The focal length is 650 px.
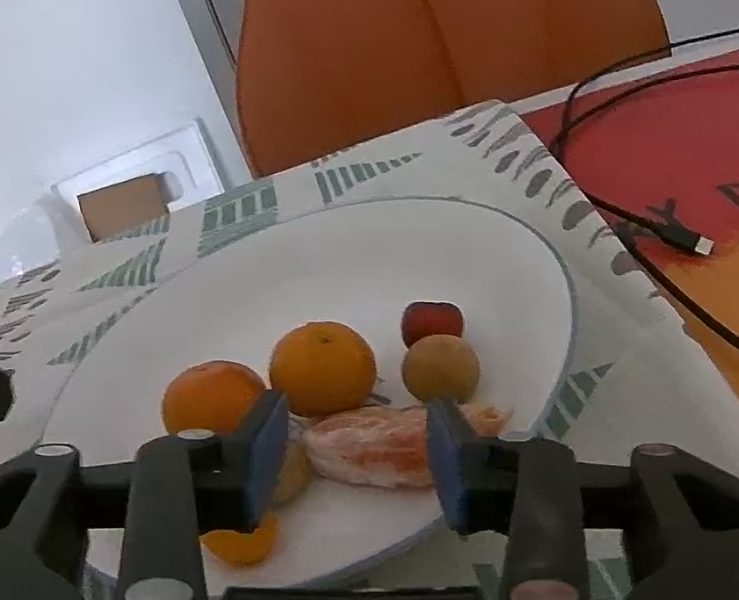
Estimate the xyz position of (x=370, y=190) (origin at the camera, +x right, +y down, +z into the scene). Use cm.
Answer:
(0.1, -6.8, 40.6)

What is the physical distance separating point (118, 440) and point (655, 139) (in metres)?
0.335

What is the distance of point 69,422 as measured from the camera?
0.242 metres

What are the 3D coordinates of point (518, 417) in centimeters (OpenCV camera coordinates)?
(4.2, 3.3, 17.9)

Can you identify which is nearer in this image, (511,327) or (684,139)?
(511,327)

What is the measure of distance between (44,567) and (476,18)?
2.403ft

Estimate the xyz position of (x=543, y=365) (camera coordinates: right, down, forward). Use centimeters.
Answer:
(5.1, 2.0, 19.0)

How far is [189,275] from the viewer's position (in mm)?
309

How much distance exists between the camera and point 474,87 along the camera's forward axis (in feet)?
2.328

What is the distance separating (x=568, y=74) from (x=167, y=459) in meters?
0.691

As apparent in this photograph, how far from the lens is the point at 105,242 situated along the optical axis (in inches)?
19.62

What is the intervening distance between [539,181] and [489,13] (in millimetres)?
447

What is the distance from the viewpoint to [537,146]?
35.3 cm

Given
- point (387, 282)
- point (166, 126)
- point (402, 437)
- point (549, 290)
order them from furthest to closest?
point (166, 126) → point (387, 282) → point (549, 290) → point (402, 437)

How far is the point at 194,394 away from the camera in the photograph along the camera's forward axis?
22.6 cm

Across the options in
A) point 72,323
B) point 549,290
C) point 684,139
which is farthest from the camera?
point 72,323

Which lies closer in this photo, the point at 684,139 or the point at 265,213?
the point at 684,139

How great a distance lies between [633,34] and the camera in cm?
62.0

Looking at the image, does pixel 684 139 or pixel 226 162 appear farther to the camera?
pixel 226 162

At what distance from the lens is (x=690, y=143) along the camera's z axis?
0.345 metres

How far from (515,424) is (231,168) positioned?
63.83 inches

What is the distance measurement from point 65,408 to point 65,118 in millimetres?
1573

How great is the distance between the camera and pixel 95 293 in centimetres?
41.9
